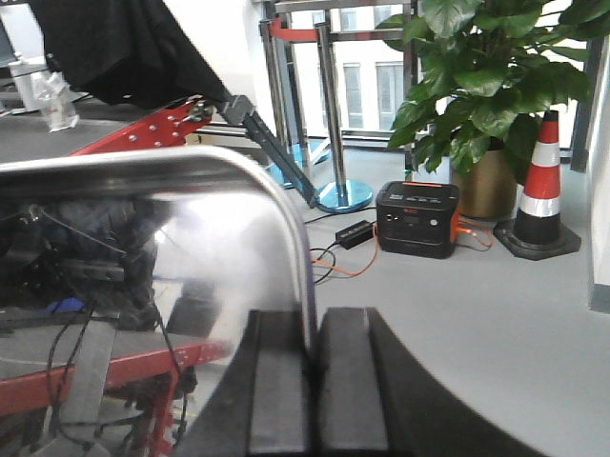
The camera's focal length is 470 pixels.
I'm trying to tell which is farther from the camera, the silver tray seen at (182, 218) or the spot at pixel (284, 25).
The spot at pixel (284, 25)
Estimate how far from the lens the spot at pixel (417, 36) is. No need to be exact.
~6 ft
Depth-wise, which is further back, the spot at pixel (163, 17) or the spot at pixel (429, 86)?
The spot at pixel (429, 86)
